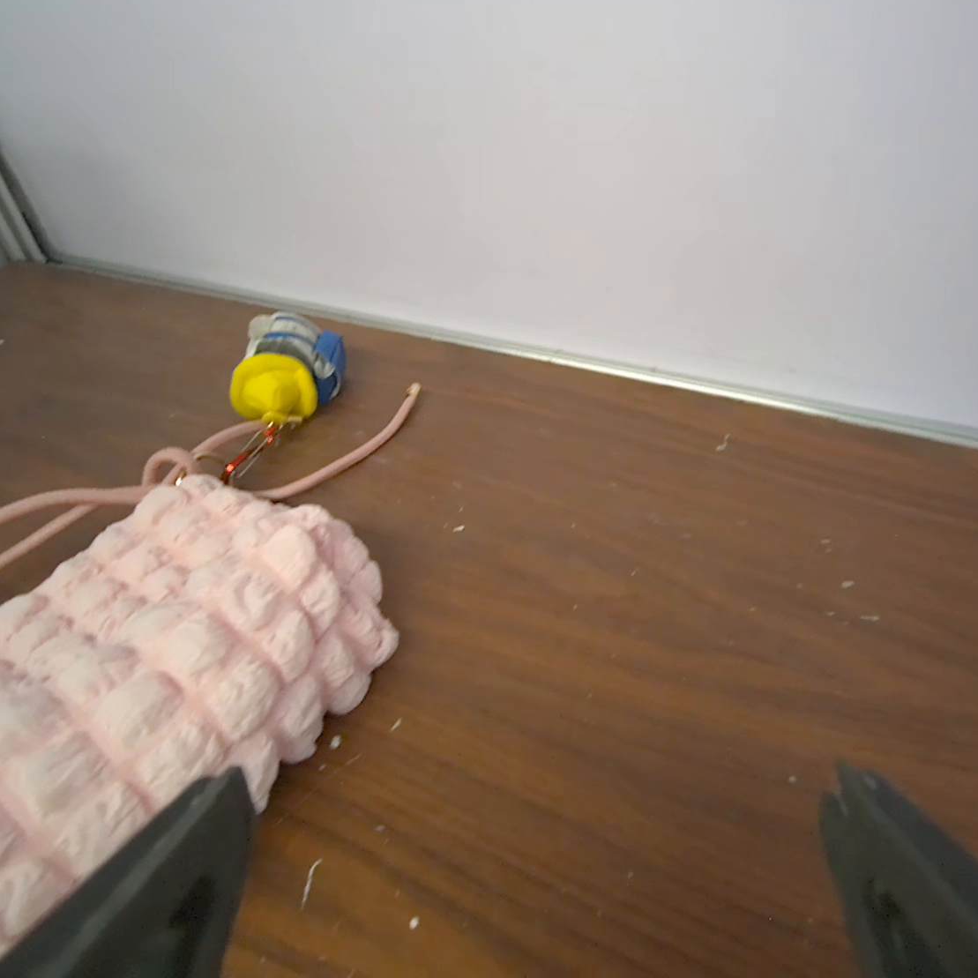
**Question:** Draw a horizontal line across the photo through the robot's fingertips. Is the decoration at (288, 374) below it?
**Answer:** No.

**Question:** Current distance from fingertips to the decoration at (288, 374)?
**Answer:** 40.8 centimetres.

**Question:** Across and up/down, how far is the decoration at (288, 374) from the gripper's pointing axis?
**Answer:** 17.6 centimetres to the left, 6.5 centimetres down.

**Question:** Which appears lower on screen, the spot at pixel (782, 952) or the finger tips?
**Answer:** The spot at pixel (782, 952).

